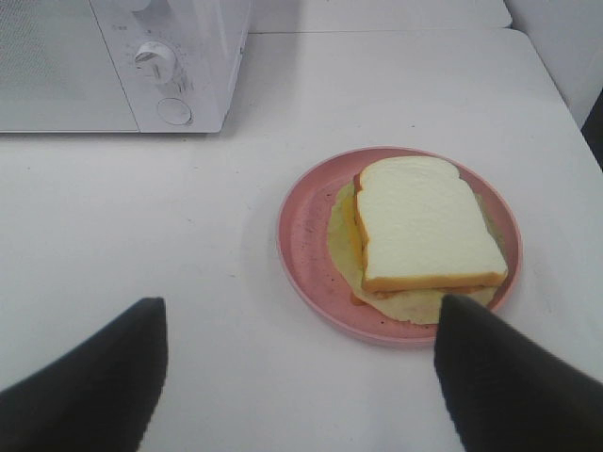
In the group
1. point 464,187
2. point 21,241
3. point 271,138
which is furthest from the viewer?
point 271,138

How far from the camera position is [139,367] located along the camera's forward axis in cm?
10.0

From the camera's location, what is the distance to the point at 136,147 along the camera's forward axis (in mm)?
538

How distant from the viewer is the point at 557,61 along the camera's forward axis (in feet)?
1.931

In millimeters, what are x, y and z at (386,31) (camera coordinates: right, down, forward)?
(123, -254, 681)

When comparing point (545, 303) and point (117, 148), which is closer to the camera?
point (545, 303)

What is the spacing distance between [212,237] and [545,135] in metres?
0.376

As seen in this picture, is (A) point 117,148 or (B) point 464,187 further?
(A) point 117,148

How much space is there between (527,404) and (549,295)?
35.1 centimetres

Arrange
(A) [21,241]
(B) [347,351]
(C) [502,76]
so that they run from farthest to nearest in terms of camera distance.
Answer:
(C) [502,76] > (A) [21,241] > (B) [347,351]

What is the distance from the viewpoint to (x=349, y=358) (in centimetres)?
35.8

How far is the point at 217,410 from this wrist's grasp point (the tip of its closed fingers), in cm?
25.5

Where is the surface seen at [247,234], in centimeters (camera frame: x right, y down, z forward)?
(-5.1, 2.5, 44.6)

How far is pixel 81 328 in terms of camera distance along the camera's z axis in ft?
1.281

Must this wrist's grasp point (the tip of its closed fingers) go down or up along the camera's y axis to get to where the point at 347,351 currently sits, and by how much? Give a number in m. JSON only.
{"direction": "down", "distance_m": 0.079}

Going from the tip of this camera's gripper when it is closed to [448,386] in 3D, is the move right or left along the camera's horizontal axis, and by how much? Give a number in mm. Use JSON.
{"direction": "right", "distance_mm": 35}

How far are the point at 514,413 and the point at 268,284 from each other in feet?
1.086

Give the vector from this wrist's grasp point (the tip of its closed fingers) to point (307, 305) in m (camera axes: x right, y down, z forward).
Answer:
(0.005, 0.050, 0.270)

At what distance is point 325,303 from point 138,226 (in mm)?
202

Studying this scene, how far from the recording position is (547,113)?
54.6cm

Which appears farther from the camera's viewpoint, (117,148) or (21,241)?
(117,148)

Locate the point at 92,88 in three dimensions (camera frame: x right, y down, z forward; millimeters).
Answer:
(-216, -123, 491)

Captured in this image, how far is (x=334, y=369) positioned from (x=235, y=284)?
0.372 ft

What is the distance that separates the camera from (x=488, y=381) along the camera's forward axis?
3.70 inches

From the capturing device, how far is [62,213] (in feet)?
1.561

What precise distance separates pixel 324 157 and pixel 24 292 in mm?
313

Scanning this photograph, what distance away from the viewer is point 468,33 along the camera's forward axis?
66.9 cm
